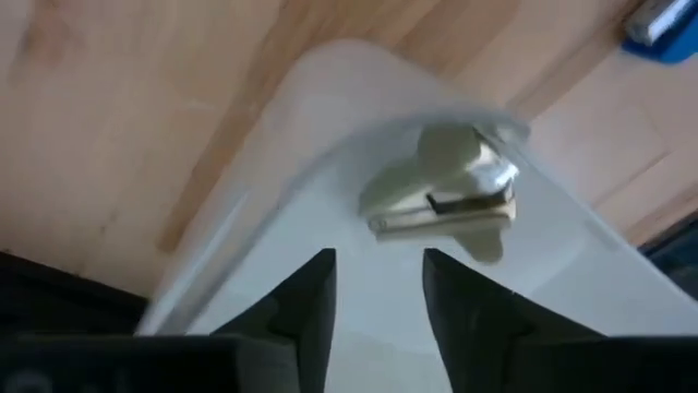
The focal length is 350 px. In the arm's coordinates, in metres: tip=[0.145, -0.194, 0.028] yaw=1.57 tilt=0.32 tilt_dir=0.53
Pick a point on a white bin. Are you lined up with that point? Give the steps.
White bin: pixel (328, 142)
Going straight down, the gripper lands at: (363, 199)
Gap right in the picture ≈ -0.012 m
Gap up in the picture ≈ 0.021 m
Picture right, in the arm's axes = (cos(yaw), sin(yaw)) = (cos(1.57), sin(1.57)) = (0.001, 1.000)
Picture up, in the arm's axes = (-sin(yaw), cos(yaw)) = (-1.000, 0.001)
Move = gap right * picture right + gap up * picture up = -0.012 * (0.001, 1.000) + 0.021 * (-1.000, 0.001) = (-0.021, -0.012) m
New position = tip + move = (0.145, -0.194) + (-0.021, -0.012) = (0.124, -0.206) m
Distance to move = sqrt((-0.021)^2 + (-0.012)^2) = 0.024 m
Lined up (within 0.02 m)? 0.024 >= 0.02, so no
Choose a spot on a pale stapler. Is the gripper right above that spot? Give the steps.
Pale stapler: pixel (447, 191)
Going straight down, the gripper lands at: (363, 199)
Gap right in the picture ≈ 0.026 m
Gap up in the picture ≈ 0.011 m
Picture right, in the arm's axes = (cos(yaw), sin(yaw)) = (cos(1.57), sin(1.57)) = (0.001, 1.000)
Picture up, in the arm's axes = (-sin(yaw), cos(yaw)) = (-1.000, 0.001)
Move = gap right * picture right + gap up * picture up = 0.026 * (0.001, 1.000) + 0.011 * (-1.000, 0.001) = (-0.011, 0.026) m
New position = tip + move = (0.145, -0.194) + (-0.011, 0.026) = (0.134, -0.168) m
Distance to move = sqrt((-0.011)^2 + 0.026^2) = 0.028 m
Lined up (within 0.02 m)? 0.028 >= 0.02, so no
